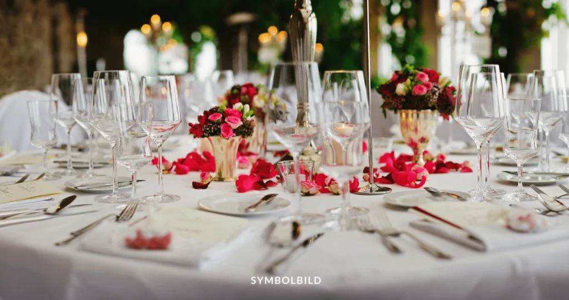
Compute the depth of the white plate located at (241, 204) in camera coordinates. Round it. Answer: Estimated at 134 cm.
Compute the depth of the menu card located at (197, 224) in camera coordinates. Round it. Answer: Estimated at 119 cm.
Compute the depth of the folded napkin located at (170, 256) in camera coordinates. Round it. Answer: Estimated at 108 cm.
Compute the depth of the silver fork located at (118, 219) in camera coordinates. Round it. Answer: Estimated at 126 cm.
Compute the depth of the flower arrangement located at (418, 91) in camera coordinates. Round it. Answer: Estimated at 174 cm.
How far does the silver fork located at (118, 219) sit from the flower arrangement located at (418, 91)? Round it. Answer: Looks like 75 cm.
